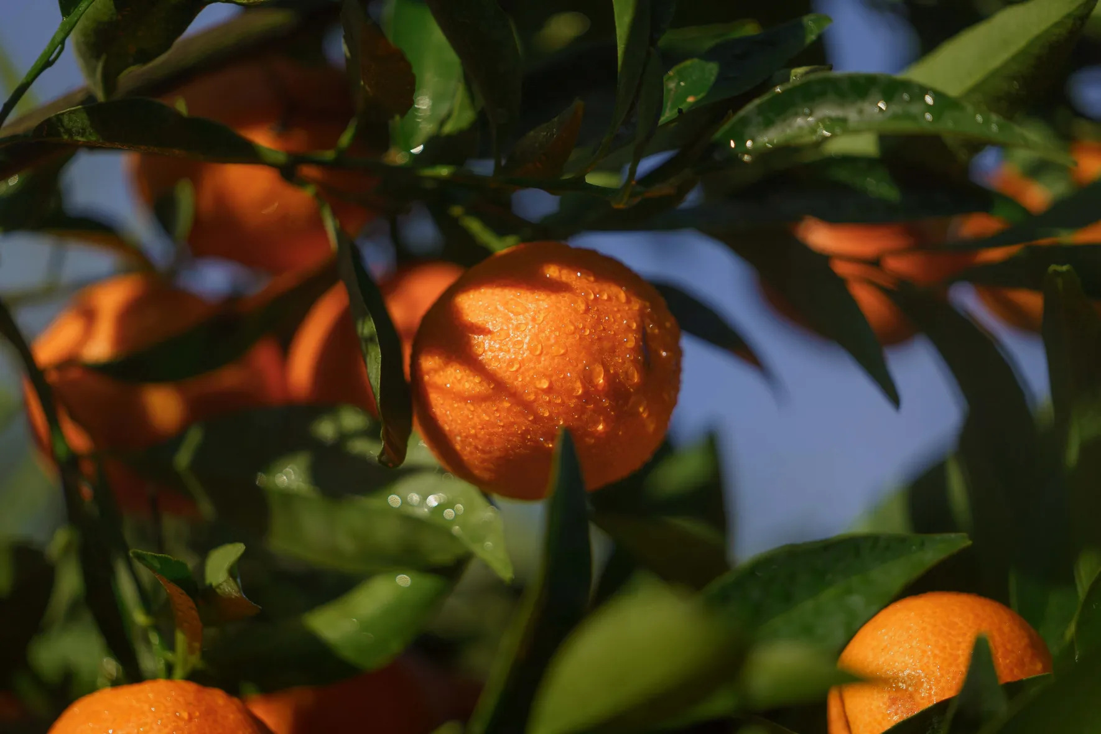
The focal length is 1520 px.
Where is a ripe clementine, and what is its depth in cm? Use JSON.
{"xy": [545, 367], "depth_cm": 31.1}
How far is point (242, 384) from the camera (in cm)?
44.0
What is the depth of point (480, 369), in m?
0.315
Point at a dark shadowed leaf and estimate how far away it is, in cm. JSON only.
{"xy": [863, 114], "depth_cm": 31.2}
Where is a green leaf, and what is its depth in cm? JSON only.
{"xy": [328, 491], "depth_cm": 36.4}
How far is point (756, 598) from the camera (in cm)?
30.2
